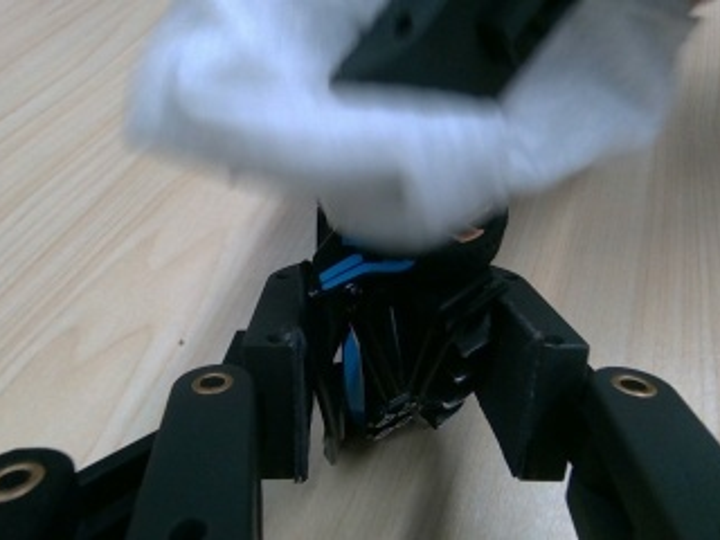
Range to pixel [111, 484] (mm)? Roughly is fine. 61 millimeters
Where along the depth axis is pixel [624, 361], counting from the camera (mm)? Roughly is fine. 133 millimeters
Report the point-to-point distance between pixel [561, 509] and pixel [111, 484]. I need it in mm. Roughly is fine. 96 millimeters
